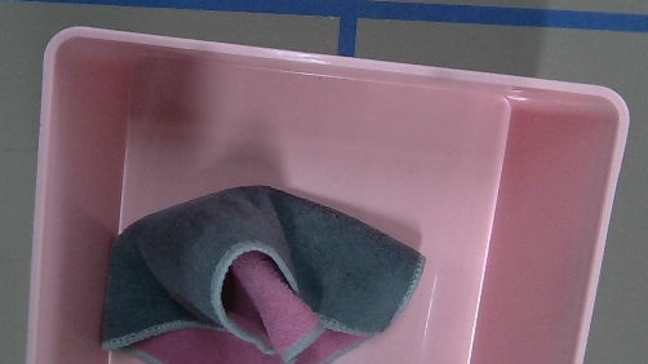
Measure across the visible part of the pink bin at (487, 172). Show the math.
True size: about 24.6 cm
Edges: (35, 234), (599, 268)
Size in the image = sqrt((599 - 35)^2 + (268 - 234)^2) = 565 px
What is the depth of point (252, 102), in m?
0.35
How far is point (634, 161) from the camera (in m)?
0.35
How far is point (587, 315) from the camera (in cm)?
26.2
